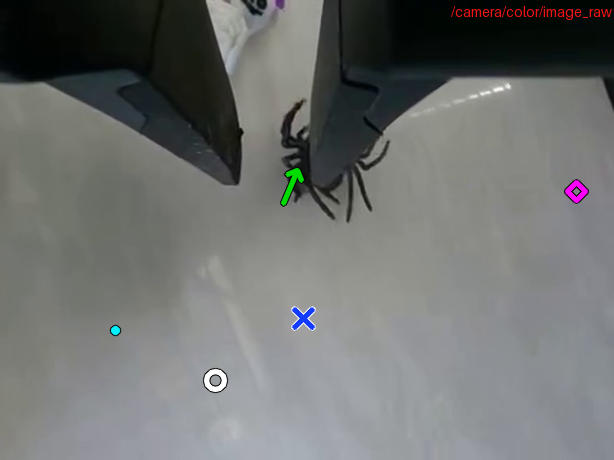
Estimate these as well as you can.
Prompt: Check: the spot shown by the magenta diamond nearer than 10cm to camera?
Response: no

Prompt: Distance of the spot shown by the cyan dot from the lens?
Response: 10.6cm

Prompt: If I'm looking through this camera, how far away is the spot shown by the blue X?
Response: 12.6cm

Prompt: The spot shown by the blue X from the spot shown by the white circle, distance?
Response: 3.1cm

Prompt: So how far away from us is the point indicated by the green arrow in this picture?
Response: 12.9cm

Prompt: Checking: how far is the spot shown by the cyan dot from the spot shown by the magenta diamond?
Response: 18.7cm

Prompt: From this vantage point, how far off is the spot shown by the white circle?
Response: 11.5cm

